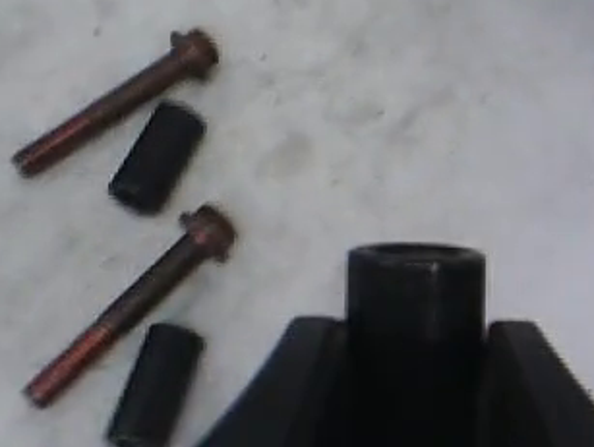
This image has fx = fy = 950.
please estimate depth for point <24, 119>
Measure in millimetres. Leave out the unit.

329

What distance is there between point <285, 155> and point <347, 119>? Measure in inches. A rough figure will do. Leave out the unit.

1

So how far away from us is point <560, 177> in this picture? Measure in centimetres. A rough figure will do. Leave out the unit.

34

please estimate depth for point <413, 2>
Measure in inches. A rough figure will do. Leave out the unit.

14

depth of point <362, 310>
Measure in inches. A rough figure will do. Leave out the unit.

5

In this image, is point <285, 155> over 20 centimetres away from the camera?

yes

